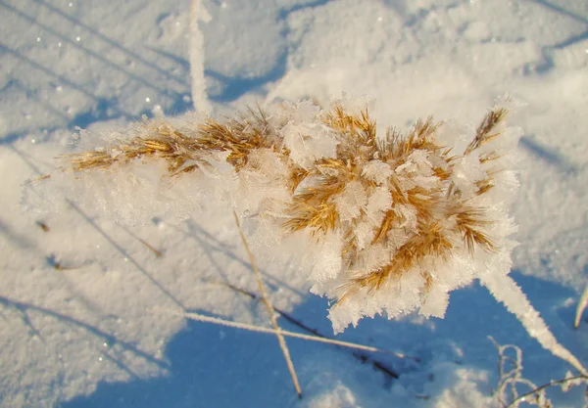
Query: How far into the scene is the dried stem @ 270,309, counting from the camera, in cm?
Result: Around 30.4 cm.
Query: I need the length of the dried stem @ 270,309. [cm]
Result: Around 11.0 cm.
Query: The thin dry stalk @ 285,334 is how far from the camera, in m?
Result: Around 0.298 m.
